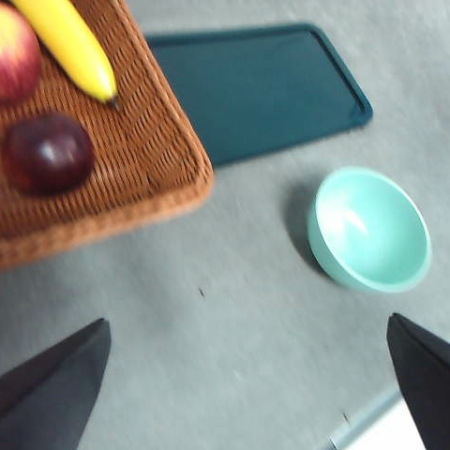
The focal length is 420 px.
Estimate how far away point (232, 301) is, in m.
0.368
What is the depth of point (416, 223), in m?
0.421
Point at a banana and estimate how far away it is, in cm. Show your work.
Location: (54, 19)
Edge pixels: (55, 57), (90, 30)
Apparent size = sqrt((90 - 55)^2 + (57 - 30)^2) = 44 px
Actual size ≈ 3.7 cm
Distance from the camera = focal length * actual size / apparent size = 420 * 3.7 / 44 = 35.3 cm
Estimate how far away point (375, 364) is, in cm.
39.6
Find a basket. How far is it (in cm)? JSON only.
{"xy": [153, 171], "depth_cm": 37.4}
